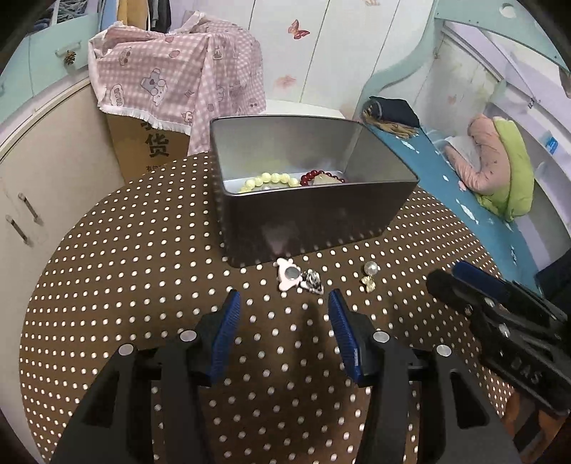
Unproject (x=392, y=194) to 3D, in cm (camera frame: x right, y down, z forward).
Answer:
(7.6, -3.3, 14.5)

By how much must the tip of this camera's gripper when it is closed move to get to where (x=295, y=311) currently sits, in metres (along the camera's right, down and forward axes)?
(0.006, 0.013, 0.011)

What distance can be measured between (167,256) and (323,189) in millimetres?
120

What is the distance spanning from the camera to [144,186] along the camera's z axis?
0.184m

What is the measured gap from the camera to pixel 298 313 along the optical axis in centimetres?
14.1

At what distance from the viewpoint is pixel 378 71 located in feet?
3.371

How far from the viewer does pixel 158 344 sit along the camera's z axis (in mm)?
110

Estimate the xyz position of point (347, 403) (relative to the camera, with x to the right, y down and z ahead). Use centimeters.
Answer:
(3.9, 10.4, 10.7)

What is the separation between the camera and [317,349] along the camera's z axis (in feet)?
0.419

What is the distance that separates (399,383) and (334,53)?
150.3 cm

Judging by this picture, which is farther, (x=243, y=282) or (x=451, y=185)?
(x=451, y=185)

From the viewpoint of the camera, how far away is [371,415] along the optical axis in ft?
0.140

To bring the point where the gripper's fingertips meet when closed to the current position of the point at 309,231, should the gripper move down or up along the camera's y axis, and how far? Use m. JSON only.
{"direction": "up", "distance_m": 0.040}

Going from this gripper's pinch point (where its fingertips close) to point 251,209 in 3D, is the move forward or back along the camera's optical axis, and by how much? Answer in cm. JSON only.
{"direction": "back", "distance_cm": 2.1}

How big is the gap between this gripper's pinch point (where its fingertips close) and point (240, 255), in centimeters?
4.0

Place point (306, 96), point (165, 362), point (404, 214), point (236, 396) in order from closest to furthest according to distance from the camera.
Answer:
point (165, 362), point (236, 396), point (404, 214), point (306, 96)

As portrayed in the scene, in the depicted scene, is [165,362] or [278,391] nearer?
[165,362]

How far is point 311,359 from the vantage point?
0.405ft

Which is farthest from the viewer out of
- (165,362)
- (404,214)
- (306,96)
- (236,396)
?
(306,96)

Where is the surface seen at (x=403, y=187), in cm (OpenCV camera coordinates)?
(8.5, -3.8, 14.2)

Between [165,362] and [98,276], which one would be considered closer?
[165,362]

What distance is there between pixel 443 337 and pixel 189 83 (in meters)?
0.746

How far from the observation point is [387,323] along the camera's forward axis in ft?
0.474

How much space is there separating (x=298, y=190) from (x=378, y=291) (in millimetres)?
105

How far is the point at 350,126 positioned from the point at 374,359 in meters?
0.203

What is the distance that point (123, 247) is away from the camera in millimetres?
143

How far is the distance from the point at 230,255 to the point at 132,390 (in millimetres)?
107
